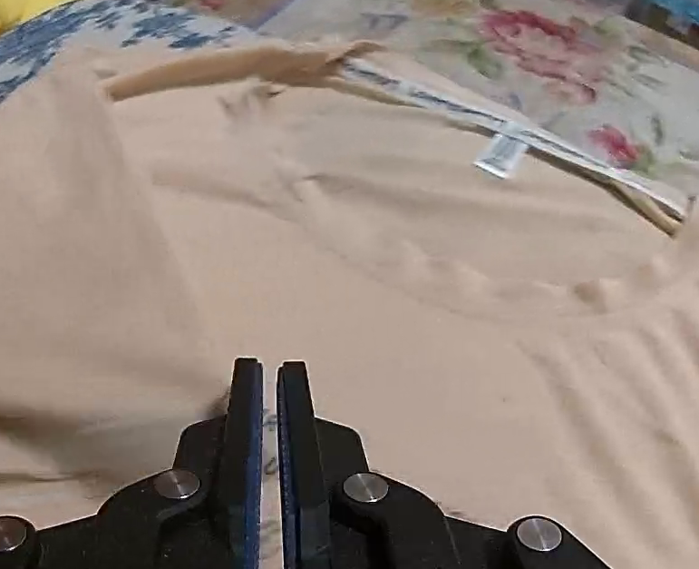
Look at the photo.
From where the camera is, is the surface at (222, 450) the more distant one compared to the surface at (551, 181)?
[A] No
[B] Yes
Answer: [A] No
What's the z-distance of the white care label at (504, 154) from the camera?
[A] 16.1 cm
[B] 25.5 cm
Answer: [B] 25.5 cm
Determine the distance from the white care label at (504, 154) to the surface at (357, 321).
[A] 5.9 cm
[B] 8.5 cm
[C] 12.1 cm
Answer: [C] 12.1 cm
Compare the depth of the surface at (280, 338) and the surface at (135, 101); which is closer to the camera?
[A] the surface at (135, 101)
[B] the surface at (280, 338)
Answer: [B] the surface at (280, 338)
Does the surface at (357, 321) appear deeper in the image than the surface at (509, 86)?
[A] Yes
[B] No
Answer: [B] No
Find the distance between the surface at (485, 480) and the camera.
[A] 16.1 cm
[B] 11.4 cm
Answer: [A] 16.1 cm
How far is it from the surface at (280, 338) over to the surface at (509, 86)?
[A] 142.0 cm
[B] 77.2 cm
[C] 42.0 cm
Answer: [B] 77.2 cm
